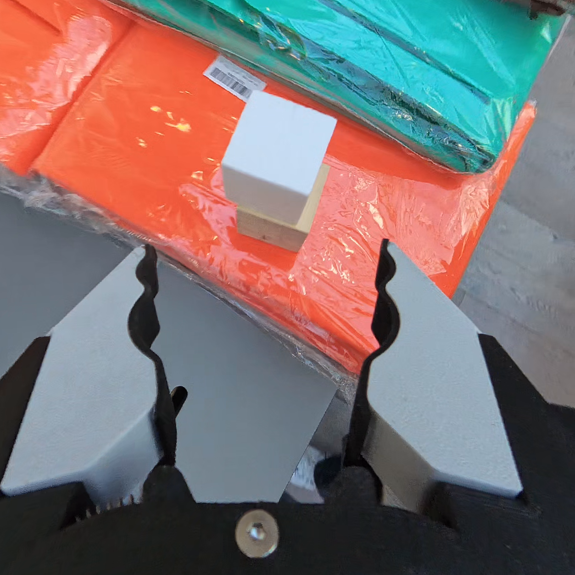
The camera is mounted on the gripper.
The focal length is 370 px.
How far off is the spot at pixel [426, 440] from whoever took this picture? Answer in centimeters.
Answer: 6.8 centimeters
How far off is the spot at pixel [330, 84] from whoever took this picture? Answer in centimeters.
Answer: 27.3 centimeters
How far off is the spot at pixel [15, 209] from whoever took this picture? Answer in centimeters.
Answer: 46.7 centimeters
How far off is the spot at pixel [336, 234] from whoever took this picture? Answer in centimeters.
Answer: 29.4 centimeters
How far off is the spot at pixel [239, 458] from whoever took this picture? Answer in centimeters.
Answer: 45.7 centimeters
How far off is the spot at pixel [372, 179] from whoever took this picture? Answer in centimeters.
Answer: 30.2 centimeters
